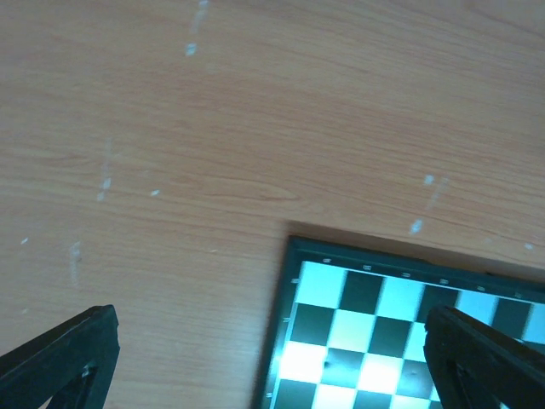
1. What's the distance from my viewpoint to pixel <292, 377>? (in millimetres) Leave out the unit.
258
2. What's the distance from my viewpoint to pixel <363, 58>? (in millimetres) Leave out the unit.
246
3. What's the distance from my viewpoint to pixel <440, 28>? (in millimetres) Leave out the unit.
247
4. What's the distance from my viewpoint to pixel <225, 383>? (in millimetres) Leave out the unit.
272
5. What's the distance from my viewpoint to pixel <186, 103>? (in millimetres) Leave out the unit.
242
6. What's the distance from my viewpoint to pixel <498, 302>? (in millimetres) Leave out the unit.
262
